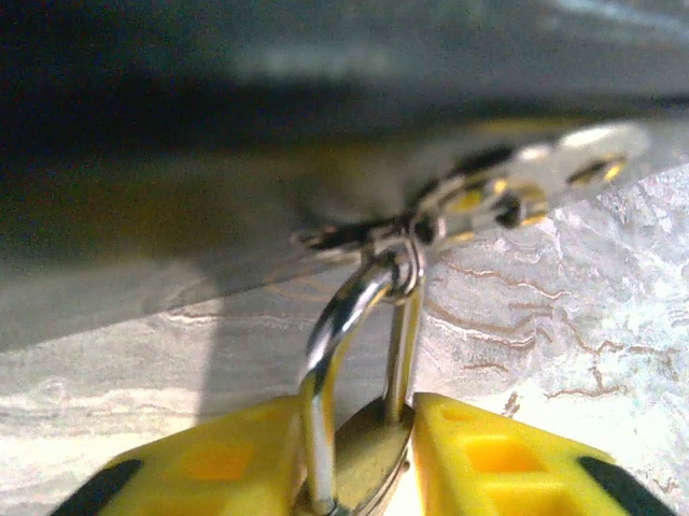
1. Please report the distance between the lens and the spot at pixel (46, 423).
0.076 metres
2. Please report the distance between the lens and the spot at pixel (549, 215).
0.161 metres
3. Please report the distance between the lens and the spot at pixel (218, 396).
0.091 metres
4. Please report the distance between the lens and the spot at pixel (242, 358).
0.095 metres
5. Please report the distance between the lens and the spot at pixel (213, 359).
0.092 metres
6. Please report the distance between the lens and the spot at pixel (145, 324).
0.087 metres
